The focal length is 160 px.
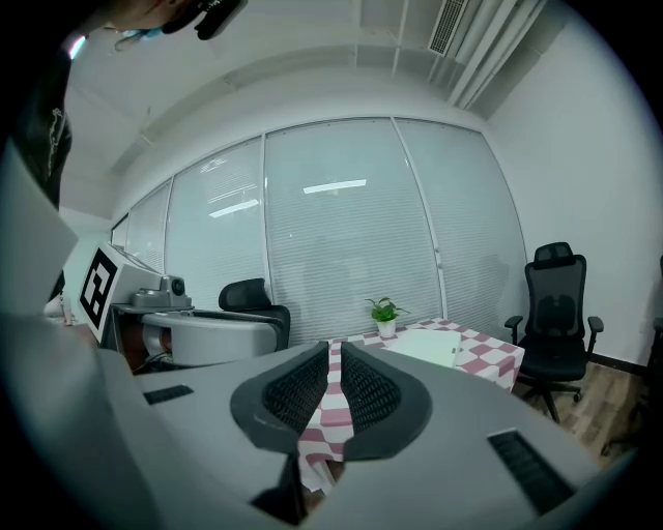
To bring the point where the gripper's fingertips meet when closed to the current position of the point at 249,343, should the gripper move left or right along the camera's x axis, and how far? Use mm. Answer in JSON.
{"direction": "left", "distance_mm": 45}

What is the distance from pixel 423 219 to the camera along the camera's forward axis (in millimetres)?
976

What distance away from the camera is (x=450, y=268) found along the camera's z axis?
0.932 meters

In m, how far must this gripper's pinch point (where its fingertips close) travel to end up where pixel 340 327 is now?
0.897

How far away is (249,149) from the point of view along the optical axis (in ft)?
3.500

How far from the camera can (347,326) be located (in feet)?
3.067

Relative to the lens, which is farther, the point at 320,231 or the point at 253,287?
the point at 320,231

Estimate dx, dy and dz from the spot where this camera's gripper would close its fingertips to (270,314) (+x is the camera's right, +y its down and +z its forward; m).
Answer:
(-0.351, 0.229, 0.722)

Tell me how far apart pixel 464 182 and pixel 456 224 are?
1.394 ft

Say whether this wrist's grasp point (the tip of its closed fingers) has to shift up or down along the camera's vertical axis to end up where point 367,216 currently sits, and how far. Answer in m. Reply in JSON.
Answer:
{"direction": "up", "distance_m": 0.366}

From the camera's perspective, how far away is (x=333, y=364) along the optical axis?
599mm

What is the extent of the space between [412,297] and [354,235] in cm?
55.1

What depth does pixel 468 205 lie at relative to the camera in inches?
38.04

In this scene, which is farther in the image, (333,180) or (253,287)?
(333,180)

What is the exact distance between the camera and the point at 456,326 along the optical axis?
2.219ft

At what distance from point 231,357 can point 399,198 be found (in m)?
1.172

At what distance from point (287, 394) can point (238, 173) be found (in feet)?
4.830

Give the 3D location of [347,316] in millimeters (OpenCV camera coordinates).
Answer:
(82, 321, 941)

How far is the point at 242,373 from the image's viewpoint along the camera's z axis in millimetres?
55

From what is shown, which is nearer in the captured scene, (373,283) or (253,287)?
(253,287)

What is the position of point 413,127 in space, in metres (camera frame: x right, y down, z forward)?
(0.711, -1.224, 1.042)

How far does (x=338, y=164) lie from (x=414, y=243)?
30.87 inches

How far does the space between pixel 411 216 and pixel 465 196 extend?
56.4 cm

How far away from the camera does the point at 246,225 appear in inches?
39.33

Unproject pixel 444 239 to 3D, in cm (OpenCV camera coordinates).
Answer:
(76.9, -17.3, 95.0)
